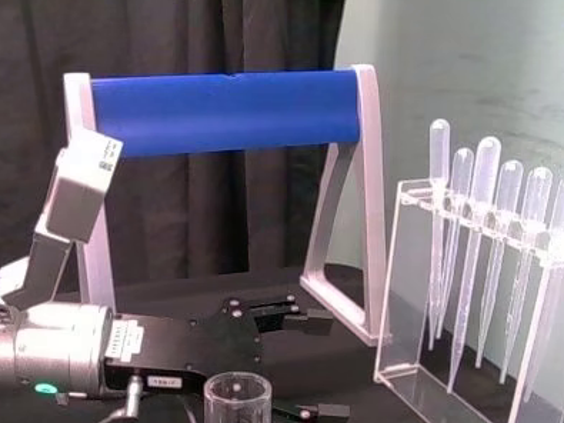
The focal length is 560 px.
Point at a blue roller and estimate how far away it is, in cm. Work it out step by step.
Pixel: (169, 113)
Edges: (95, 118), (356, 107)
Apparent size = sqrt((356 - 95)^2 + (118 - 107)^2) = 261 px
Real size ≈ 25.4 cm
Distance = focal length * real size / apparent size = 560 * 25.4 / 261 = 54.5 cm
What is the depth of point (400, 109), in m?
1.112
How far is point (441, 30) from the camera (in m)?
0.969
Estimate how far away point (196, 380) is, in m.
0.343
